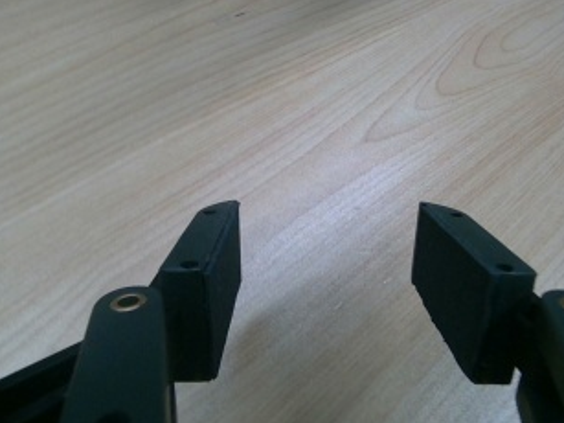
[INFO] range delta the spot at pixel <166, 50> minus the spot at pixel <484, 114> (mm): 29
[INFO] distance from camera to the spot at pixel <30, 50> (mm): 191
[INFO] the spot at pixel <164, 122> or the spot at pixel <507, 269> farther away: spot at pixel <164, 122>
